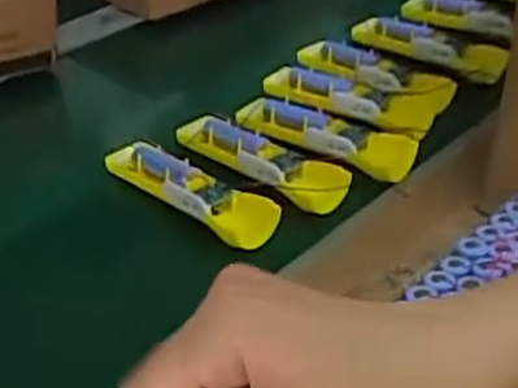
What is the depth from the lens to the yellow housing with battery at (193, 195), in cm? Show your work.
Edges: (106, 155), (274, 233)
Actual size across the line of sight ≈ 14.8 cm
Size in the image = √((274 − 106)² + (233 − 155)²) = 185 px
Focal length ≈ 840 px
Distance = focal length × actual size ÷ size in the image = 840 × 14.8 ÷ 185 = 67.2 cm
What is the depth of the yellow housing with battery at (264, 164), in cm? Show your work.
Edges: (176, 129), (346, 197)
Actual size across the line of sight ≈ 15.3 cm
Size in the image = √((346 − 176)² + (197 − 129)²) = 183 px
Distance = focal length × actual size ÷ size in the image = 840 × 15.3 ÷ 183 = 70.2 cm
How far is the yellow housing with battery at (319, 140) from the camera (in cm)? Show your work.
Edges: (235, 113), (413, 165)
Actual size across the line of sight ≈ 16.1 cm
Size in the image = √((413 − 235)² + (165 − 113)²) = 185 px
Distance = focal length × actual size ÷ size in the image = 840 × 16.1 ÷ 185 = 73.1 cm
